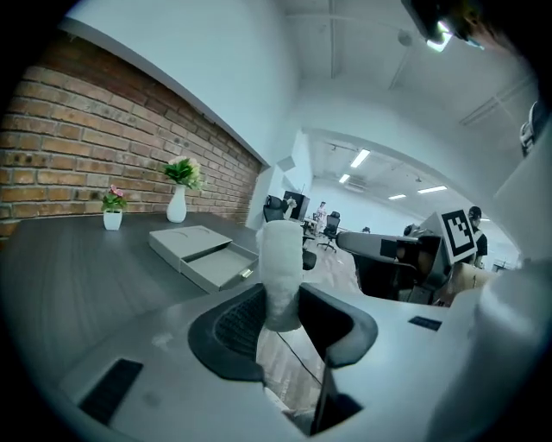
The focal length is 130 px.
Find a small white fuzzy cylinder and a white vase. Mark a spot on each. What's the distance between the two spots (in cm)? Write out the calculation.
Small white fuzzy cylinder: pixel (280, 238), depth: about 9.4 cm
White vase: pixel (177, 206), depth: about 57.9 cm
Gap across the image: about 53.3 cm
Depth gap = 57.9 - 9.4 = 48.5 cm
Distance = sqrt(gap across the image^2 + depth gap^2) = sqrt(53.3^2 + 48.5^2) = 72.1 cm
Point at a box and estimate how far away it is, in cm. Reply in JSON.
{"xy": [198, 252], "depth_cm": 34.7}
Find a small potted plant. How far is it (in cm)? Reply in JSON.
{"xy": [183, 169], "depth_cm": 52.7}
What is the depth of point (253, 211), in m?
1.716
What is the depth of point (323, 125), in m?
1.483
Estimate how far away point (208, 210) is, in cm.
102.9
